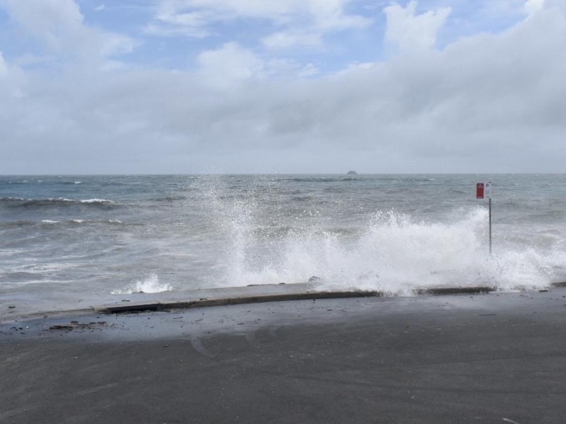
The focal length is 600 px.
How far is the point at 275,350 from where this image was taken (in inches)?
297

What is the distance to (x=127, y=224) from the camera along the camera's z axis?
31.9m

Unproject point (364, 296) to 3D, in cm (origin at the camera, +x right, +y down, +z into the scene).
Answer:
(156, 162, 1146)

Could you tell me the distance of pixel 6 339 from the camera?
850 centimetres

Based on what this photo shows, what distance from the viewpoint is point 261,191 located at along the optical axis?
64.3 meters

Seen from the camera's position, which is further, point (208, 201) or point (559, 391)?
point (208, 201)

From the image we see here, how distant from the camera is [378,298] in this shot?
11264 millimetres

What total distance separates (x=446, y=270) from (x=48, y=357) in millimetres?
9386

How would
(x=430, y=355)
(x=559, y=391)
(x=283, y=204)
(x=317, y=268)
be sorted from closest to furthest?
1. (x=559, y=391)
2. (x=430, y=355)
3. (x=317, y=268)
4. (x=283, y=204)

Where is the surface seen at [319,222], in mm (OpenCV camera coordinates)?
(1946, 586, 32170)

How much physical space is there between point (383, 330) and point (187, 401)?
3.58m

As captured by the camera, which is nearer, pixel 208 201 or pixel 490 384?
pixel 490 384

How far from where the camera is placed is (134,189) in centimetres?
7124

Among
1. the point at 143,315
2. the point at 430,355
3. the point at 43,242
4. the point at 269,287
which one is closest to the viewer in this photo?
the point at 430,355

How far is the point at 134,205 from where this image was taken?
4630cm

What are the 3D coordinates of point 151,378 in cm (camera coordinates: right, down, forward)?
(-143, 181, 651)

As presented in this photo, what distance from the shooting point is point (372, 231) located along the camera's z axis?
1724 cm

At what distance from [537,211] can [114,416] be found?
35877 millimetres

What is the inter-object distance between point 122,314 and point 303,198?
41414 mm

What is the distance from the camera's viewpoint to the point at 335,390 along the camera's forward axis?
6.00 m

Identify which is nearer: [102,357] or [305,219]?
[102,357]

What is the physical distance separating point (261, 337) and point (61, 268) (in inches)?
432

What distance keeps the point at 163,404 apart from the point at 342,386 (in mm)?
1792
